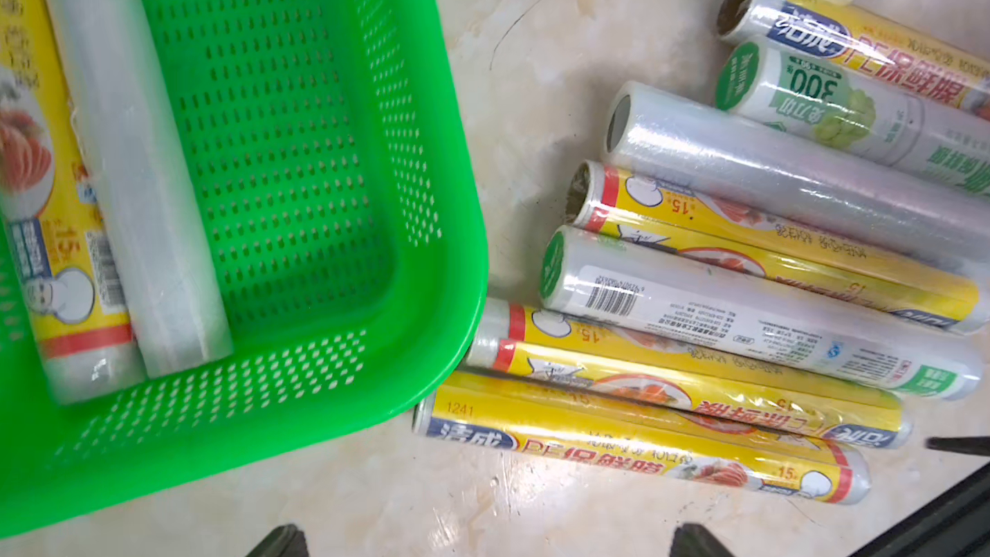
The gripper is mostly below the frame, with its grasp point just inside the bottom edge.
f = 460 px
Prompt: What's the forward offset of the yellow roll seen at (7,130) from the fingertips along the tool axis (inches)? Answer in JSON.
Response: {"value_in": 6.1}

Prompt: What's the horizontal offset of the basket seen at (461,237) from the tool tip in this view (inches)? Answer in JSON. Use signs: + is right.
Response: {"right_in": -0.4}

Prompt: In this wrist-cam shot, is the yellow roll seen at (7,130) on the left or the right side of the fingers? Answer in JSON.
Response: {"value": "left"}

